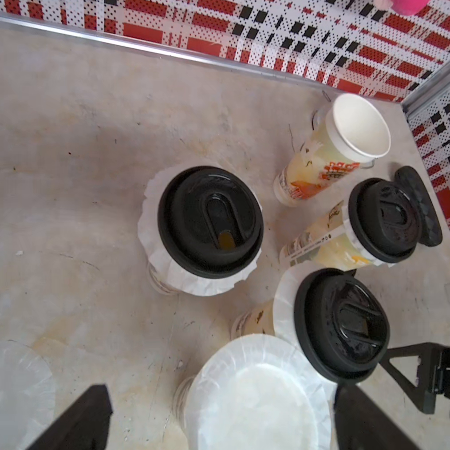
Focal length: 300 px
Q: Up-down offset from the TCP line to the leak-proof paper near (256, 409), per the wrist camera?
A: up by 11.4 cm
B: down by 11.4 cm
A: B: down by 11.4 cm
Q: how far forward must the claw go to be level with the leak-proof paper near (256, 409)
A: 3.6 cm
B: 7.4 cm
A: B: 7.4 cm
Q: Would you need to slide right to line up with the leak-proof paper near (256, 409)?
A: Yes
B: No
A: A: Yes
